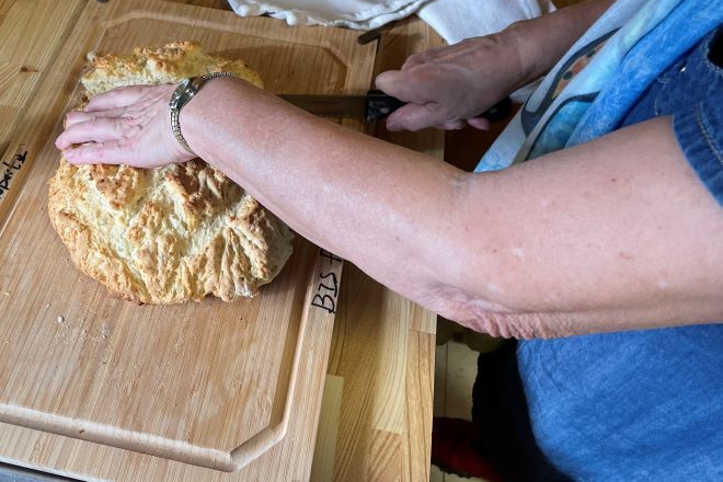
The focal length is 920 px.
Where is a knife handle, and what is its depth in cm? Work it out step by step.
Location: (391, 104)
Edges: (367, 105), (512, 111)
Size in the image = sqrt((512 - 367)^2 + (111 - 105)^2) = 145 px
True size: about 15.4 cm
Distance from the camera = focal length * true size / size in the image = 920 * 15.4 / 145 = 97.7 cm
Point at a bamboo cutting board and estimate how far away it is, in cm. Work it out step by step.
Location: (123, 345)
Edges: (64, 434), (257, 20)
Size in the image = sqrt((257 - 64)^2 + (434 - 20)^2) = 457 px
True size: about 43.6 cm
Distance from the camera = focal length * true size / size in the image = 920 * 43.6 / 457 = 87.8 cm
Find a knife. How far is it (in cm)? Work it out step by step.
Location: (371, 105)
Edges: (279, 96), (512, 110)
Size in the image = sqrt((512 - 279)^2 + (110 - 96)^2) = 233 px
True size: about 25.0 cm
Distance from the camera = focal length * true size / size in the image = 920 * 25.0 / 233 = 98.7 cm
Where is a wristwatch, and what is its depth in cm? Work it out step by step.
Location: (185, 98)
Edges: (172, 130), (205, 73)
Size in the image = sqrt((205 - 172)^2 + (130 - 73)^2) = 66 px
True size: about 5.6 cm
Distance from the camera = focal length * true size / size in the image = 920 * 5.6 / 66 = 78.1 cm
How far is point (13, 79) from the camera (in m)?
1.03
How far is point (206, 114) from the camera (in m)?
0.76
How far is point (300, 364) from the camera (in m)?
0.87
